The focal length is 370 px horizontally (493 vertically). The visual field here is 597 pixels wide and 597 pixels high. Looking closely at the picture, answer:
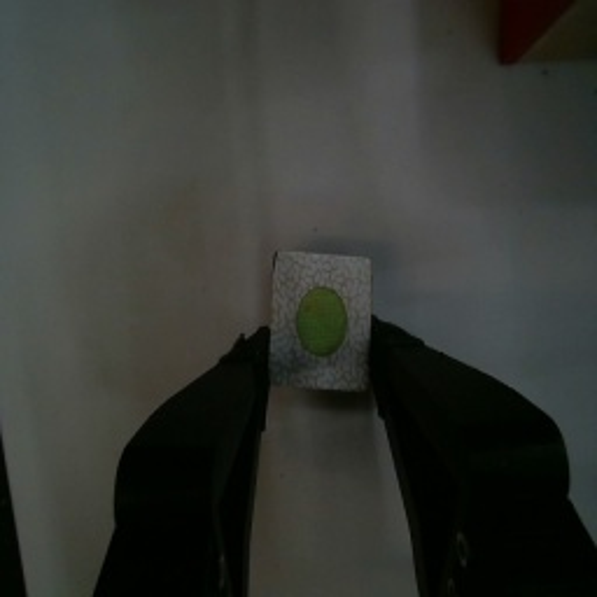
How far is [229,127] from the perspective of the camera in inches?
6.03

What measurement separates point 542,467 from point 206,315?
0.416 feet

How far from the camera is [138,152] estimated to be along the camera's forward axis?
0.155 m

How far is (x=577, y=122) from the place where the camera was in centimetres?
14.9

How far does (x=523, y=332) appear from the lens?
0.155 m

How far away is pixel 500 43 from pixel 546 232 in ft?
0.202

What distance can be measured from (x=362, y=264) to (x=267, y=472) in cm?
8.5

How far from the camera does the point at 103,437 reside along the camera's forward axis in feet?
0.547

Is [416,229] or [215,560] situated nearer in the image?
[215,560]

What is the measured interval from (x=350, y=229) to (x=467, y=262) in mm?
51

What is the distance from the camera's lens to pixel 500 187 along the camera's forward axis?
5.96 inches

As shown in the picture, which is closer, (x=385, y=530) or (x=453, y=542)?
(x=453, y=542)

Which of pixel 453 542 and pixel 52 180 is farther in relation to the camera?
pixel 52 180

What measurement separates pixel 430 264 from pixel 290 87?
0.081 metres

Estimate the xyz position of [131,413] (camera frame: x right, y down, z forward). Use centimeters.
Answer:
(-7.7, 3.9, 16.5)

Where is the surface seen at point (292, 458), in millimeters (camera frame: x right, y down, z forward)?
(-4, 54, 164)

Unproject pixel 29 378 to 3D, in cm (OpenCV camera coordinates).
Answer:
(-12.5, 2.7, 16.6)

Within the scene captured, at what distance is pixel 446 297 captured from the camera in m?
0.155

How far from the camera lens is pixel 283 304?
12.7 centimetres

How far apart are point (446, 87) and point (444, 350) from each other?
0.271 feet

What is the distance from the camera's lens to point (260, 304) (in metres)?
0.158
